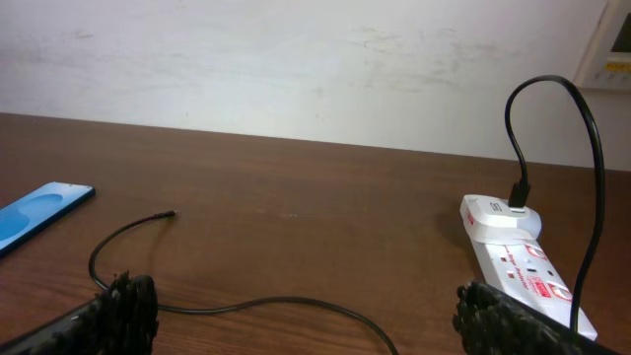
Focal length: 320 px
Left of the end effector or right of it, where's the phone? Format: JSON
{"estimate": "left"}
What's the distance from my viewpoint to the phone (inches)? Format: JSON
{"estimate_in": 15.0}
